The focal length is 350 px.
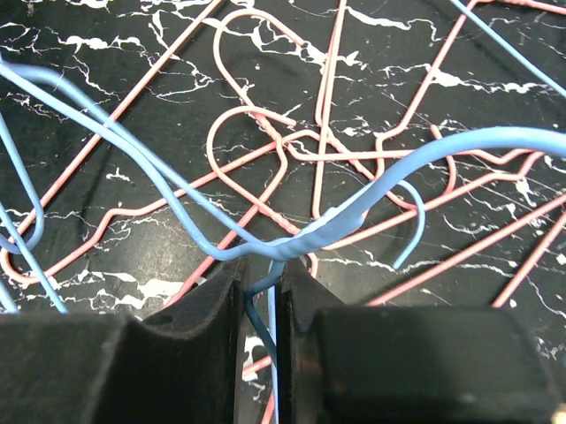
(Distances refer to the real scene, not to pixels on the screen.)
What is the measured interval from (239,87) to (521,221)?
219 mm

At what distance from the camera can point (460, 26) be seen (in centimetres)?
26.2

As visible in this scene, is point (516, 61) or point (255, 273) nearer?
point (255, 273)

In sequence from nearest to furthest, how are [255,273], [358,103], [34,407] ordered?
1. [34,407]
2. [255,273]
3. [358,103]

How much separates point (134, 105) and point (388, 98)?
0.598 feet

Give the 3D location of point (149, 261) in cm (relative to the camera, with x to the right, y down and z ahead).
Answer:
(-8.8, 3.0, 22.8)

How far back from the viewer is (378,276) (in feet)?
0.766

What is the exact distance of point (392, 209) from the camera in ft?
0.791

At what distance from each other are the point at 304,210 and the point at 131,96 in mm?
144

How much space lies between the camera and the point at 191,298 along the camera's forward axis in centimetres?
8.8

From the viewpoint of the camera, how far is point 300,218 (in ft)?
0.777

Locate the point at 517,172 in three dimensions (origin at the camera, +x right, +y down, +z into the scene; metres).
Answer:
(0.169, -0.031, 0.249)

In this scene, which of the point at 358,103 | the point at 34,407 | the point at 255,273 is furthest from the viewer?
the point at 358,103

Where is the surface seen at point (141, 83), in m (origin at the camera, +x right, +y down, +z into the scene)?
(-0.099, -0.092, 0.241)

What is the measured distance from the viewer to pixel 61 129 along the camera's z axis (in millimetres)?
239

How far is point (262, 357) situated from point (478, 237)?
0.552 feet

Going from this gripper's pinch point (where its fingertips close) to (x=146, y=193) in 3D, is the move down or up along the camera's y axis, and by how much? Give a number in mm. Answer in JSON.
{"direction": "up", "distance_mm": 31}

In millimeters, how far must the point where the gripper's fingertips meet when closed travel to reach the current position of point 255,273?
83

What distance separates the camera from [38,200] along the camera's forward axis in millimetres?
227

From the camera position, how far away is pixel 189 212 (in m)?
0.234

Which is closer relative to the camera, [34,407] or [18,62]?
[34,407]

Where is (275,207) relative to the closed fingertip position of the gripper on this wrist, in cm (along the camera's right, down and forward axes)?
(0.3, -2.2, 8.8)

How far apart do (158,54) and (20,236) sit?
6.15 inches

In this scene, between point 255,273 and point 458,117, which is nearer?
point 255,273

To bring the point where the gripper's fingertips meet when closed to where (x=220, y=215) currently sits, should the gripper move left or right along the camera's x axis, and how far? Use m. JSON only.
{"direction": "left", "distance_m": 0.034}

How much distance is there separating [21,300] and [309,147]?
21.4 cm

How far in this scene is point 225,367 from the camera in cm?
6.9
